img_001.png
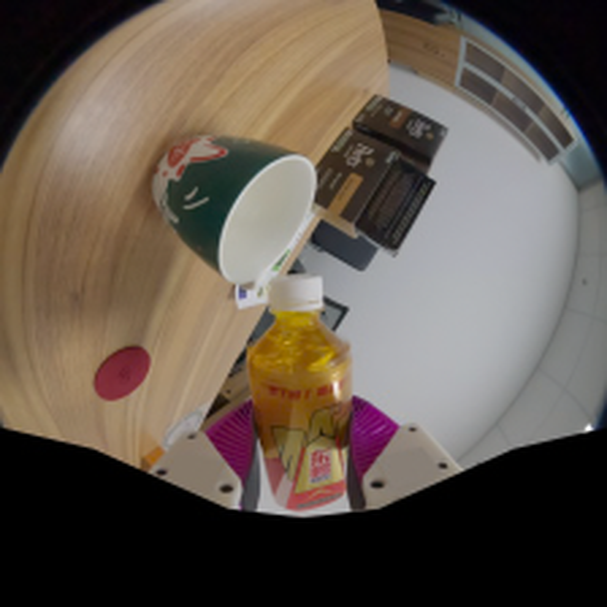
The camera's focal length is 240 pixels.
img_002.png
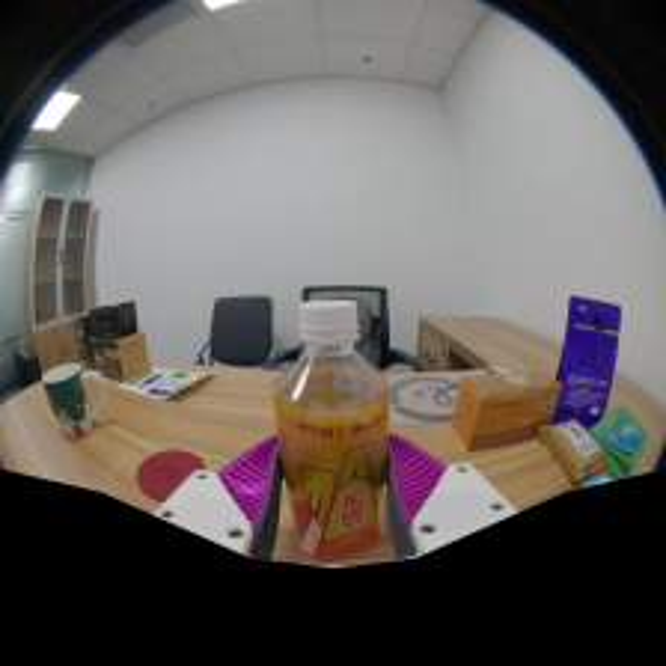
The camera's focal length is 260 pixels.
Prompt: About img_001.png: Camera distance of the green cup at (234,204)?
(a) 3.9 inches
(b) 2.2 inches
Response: (a) 3.9 inches

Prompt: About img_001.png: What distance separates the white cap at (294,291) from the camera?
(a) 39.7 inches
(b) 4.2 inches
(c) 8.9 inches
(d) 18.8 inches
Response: (b) 4.2 inches

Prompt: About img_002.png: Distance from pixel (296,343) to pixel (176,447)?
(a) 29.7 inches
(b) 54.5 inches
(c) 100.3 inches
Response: (b) 54.5 inches

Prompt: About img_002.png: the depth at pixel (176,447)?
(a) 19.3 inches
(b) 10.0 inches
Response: (b) 10.0 inches

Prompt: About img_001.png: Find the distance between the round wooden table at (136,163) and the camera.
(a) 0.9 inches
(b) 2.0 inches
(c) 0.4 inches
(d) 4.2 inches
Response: (d) 4.2 inches

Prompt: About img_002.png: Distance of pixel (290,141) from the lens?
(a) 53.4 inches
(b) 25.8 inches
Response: (a) 53.4 inches

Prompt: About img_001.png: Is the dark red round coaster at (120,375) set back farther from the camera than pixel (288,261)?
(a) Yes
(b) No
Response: (b) No

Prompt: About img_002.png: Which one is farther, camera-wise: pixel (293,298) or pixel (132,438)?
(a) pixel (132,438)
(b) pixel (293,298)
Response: (b) pixel (293,298)

